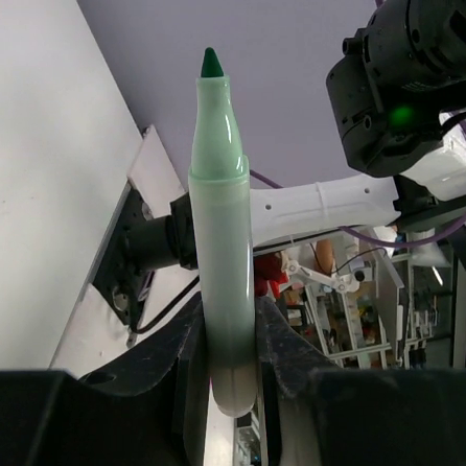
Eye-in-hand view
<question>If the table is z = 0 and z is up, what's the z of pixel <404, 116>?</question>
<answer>29.8 cm</answer>
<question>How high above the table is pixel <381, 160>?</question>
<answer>28.2 cm</answer>
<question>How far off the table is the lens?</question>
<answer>23.2 cm</answer>
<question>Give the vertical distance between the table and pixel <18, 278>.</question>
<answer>0.0 cm</answer>
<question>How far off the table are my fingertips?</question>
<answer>19.7 cm</answer>
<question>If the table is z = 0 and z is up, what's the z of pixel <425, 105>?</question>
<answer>31.2 cm</answer>
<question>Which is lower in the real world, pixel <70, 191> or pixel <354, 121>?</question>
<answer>pixel <70, 191></answer>
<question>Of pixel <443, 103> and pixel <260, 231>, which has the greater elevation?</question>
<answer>pixel <443, 103></answer>
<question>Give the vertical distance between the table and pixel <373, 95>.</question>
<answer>28.4 cm</answer>
